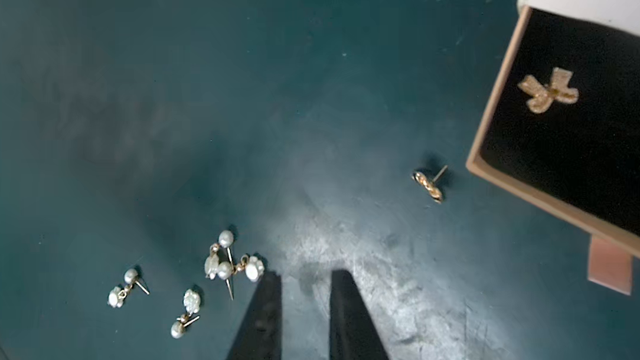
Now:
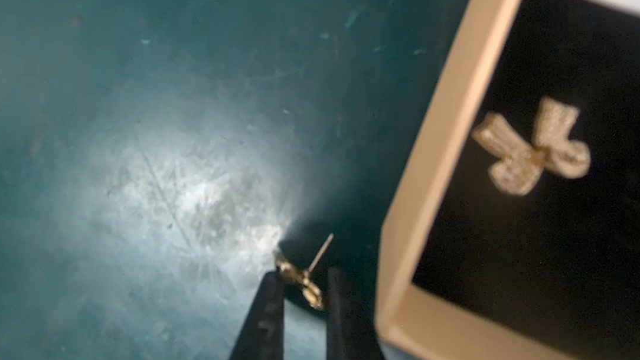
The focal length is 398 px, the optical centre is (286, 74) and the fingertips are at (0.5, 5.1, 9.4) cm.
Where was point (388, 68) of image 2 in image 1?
[480, 65]
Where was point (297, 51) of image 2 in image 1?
[427, 59]
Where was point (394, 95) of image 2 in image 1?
[483, 81]
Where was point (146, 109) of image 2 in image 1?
[340, 95]
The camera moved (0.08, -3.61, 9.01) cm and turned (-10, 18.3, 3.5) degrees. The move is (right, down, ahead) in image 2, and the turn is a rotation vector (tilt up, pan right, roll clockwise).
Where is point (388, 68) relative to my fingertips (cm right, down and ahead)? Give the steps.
Match in image 1: (480, 65)
Lens distortion: small
With the camera's turn undone = (480, 65) rotated by (10, -18.3, -3.5) degrees = (339, -9)
Disparity in y = -9 − 68 = -77 px
Pixels from centre = -9 − 74 = -83 px
Depth = (focal length × move down − pixels from centre × move ahead) / disparity = (398 × (-3.61) − (-83) × 9.01) / (-77) = (-1436.78 − (-747.83)) / (-77) = -688.95 / (-77) = 8.9 cm
Right of the camera = (x − centre x) × depth / focal length = (388 − 286) × 8.9 / 398 = 2.3 cm
Down from the camera = (y − centre y) × depth / focal length = (68 − 74) × 8.9 / 398 = -0.1 cm
From the fingertips = (right, down, depth) − fingertips = (2.3, -0.1, 8.9) − (0.5, 5.1, 9.4) = (1.8, -5.2, -0.5) cm
If I closed now, would that point be between the fingertips? no
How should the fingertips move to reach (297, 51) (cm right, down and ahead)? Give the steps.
Match in image 1: (427, 59)
Lens distortion: small
With the camera's turn undone = (427, 59) rotated by (10, -18.3, -3.5) degrees = (293, -14)
Disparity in y = -14 − 51 = -65 px
Pixels from centre = -14 − 74 = -88 px
Depth = (focal length × move down − pixels from centre × move ahead) / disparity = (398 × (-3.61) − (-88) × 9.01) / (-65) = (-1436.78 − (-792.88)) / (-65) = -643.9 / (-65) = 9.9 cm
Right of the camera = (x − centre x) × depth / focal length = (297 − 286) × 9.9 / 398 = 0.3 cm
Down from the camera = (y − centre y) × depth / focal length = (51 − 74) × 9.9 / 398 = -0.6 cm
From the fingertips = (right, down, depth) − fingertips = (0.3, -0.6, 9.9) − (0.5, 5.1, 9.4) = (-0.2, -5.7, 0.5) cm
If I closed now, would that point be between the fingertips? no
